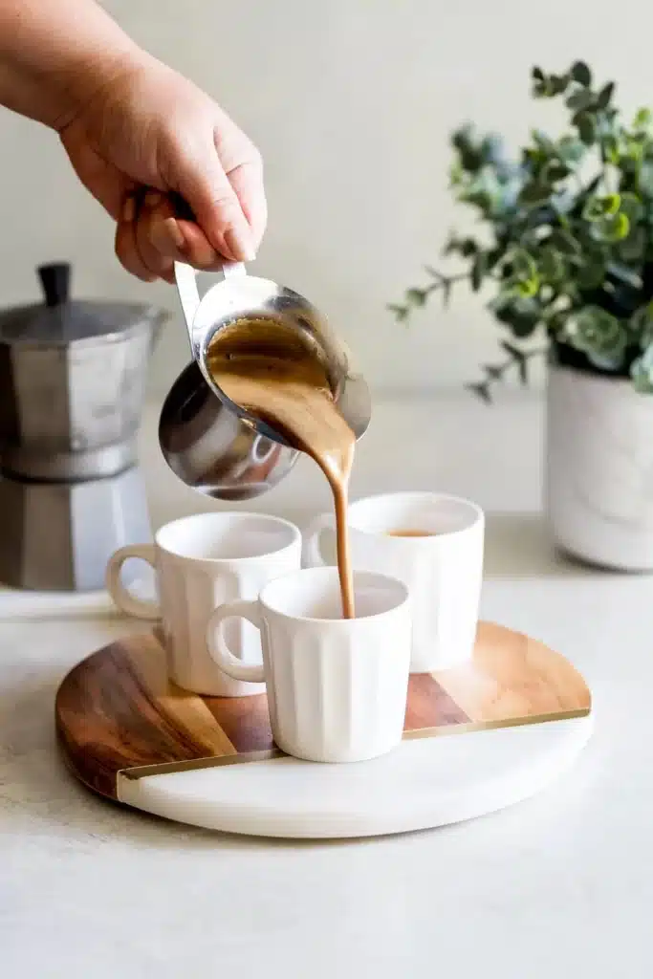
the depth at point (191, 710)?
Approx. 105.0 cm.
What depth would a depth sensor at the camera report for the white ceramic mug near (326, 662)?
Approx. 96.3 cm.
hey which is further back, point (375, 740) or point (365, 35)
Point (365, 35).
At what distance from the camera does the stainless steel pitcher near (228, 424) appear?
Approx. 111.4 cm.
distance from camera to point (125, 105)?
Approx. 112.4 cm.
Based on this photo, what's the distance between the white ceramic mug near (326, 662) and the stainless steel pitcher near (228, 424)?
Approx. 19.9 cm.
